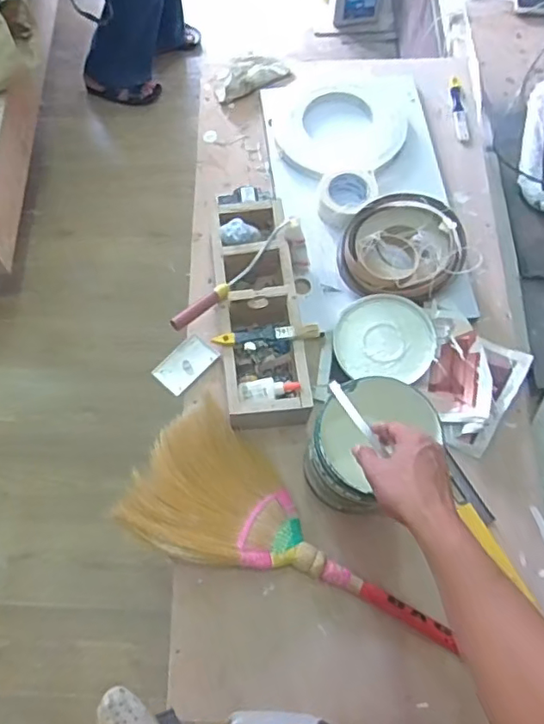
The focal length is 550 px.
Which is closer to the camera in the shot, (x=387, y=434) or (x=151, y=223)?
(x=387, y=434)

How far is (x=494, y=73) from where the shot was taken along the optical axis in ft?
4.854

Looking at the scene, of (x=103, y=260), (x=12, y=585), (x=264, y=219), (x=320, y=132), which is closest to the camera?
(x=264, y=219)

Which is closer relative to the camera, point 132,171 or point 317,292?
point 317,292

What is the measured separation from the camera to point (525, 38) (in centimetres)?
149.1

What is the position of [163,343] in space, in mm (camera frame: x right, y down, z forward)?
(-348, -53, 1703)

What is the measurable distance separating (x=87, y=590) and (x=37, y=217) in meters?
1.192

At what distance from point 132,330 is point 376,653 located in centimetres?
117.9

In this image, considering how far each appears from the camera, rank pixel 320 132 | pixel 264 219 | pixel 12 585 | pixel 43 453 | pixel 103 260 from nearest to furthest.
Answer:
1. pixel 264 219
2. pixel 320 132
3. pixel 12 585
4. pixel 43 453
5. pixel 103 260

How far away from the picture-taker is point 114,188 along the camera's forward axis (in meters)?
1.827

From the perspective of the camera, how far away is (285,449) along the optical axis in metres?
0.974

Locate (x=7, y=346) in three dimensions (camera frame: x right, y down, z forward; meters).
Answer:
(-0.832, -0.044, 1.647)

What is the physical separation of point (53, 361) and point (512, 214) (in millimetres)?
1280

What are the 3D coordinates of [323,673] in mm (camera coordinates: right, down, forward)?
(76, 493, 864)

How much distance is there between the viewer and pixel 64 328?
1.691 metres

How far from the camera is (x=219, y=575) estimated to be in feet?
2.911

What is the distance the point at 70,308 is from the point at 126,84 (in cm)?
81.4

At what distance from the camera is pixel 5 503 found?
144.0 cm

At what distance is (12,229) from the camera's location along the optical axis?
1.511 meters

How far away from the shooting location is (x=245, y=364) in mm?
992

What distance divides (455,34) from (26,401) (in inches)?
60.40

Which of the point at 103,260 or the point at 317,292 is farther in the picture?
the point at 103,260

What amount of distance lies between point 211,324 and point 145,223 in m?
0.914
